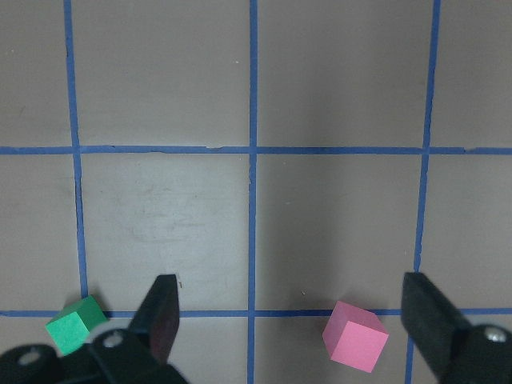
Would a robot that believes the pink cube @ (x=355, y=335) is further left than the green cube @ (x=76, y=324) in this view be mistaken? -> Yes.
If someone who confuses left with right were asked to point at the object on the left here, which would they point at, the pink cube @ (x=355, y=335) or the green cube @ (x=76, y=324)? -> The pink cube.
